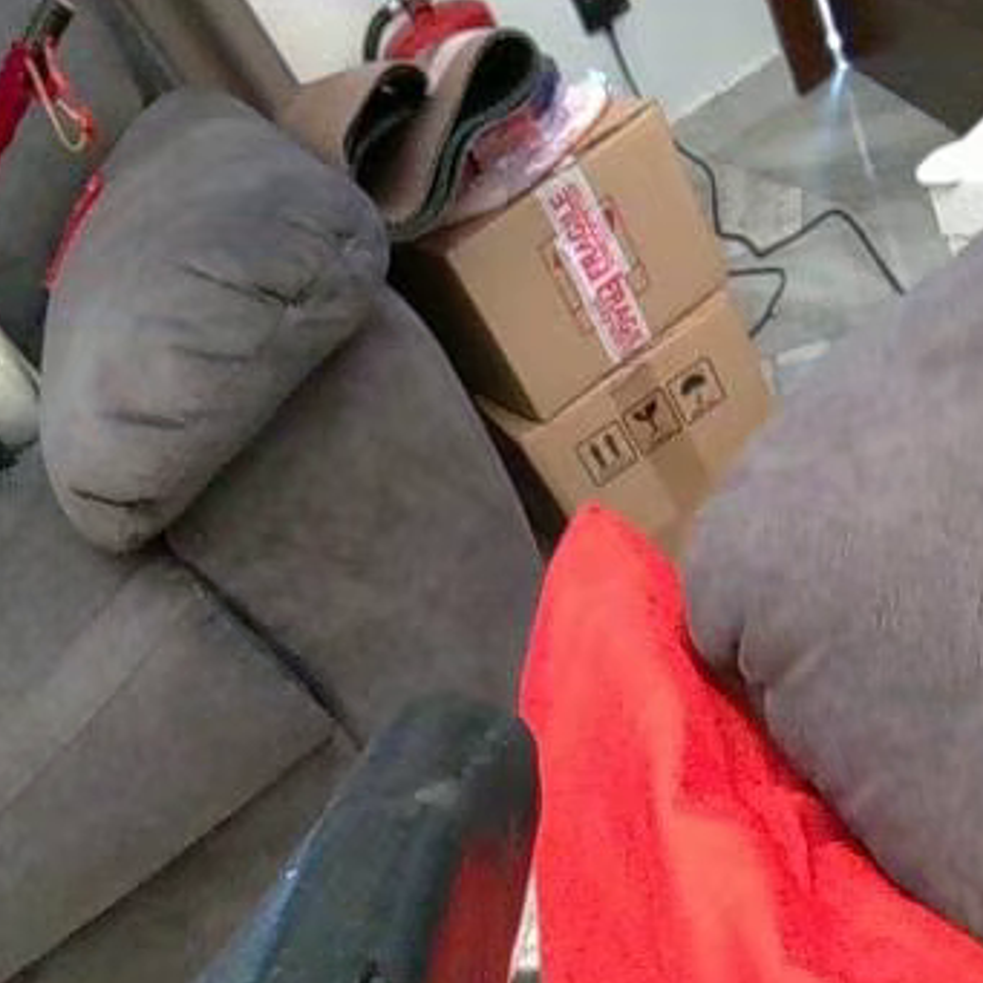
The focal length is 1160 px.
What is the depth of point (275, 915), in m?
0.07
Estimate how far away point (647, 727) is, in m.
0.33
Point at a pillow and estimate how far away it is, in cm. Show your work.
Pixel: (226, 260)
Edge pixels: (44, 437), (309, 156)
Apparent size = √((309 - 44)² + (437 - 156)²) = 386 px
Physical size ≈ 25.3 cm
Distance = focal length · physical size / apparent size = 1160 · 25.3 / 386 = 76.0 cm
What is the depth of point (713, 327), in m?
1.08
